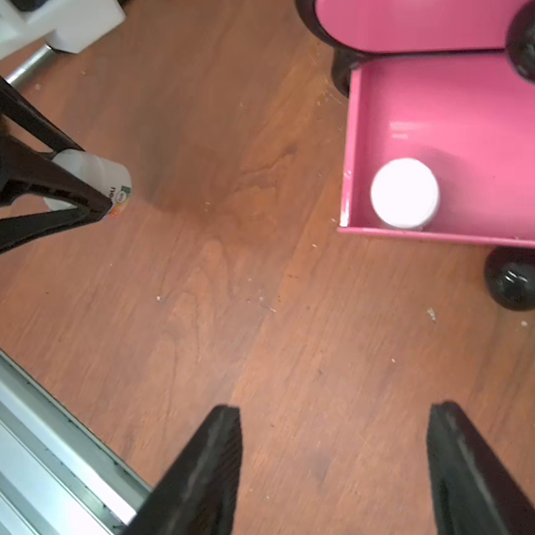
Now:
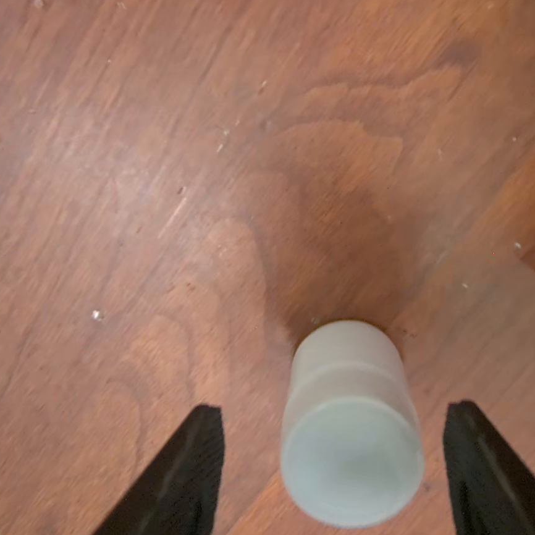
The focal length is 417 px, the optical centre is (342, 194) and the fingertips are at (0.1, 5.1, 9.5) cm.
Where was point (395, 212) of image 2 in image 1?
[276, 219]
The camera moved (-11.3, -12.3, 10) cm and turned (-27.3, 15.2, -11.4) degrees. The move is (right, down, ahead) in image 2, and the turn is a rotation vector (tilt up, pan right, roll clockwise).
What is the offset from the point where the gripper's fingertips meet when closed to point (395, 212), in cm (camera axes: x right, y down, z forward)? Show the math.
Match in image 1: (276, 219)
Lens distortion: small
Without the rotation = (276, 219) rotated by (27.3, -15.2, 11.4) degrees = (157, -28)
Disparity in y = -28 - 212 = -240 px
Pixels from centre = -28 - 194 = -222 px
Depth = (focal length * move down - pixels from centre * move ahead) / disparity = (417 * (-12.3) - (-222) * 10) / (-240) = (-5129.1 - (-2220)) / (-240) = -2909.1 / (-240) = 12.1 cm
Right of the camera = (x - centre x) * depth / focal length = (395 - 342) * 12.1 / 417 = 1.5 cm
Down from the camera = (y - centre y) * depth / focal length = (212 - 194) * 12.1 / 417 = 0.5 cm
Offset = (right, down, depth) - fingertips = (1.5, 0.5, 12.1) - (0.1, 5.1, 9.5) = (1.4, -4.6, 2.6) cm
Would the fingertips close on that exact spot? no
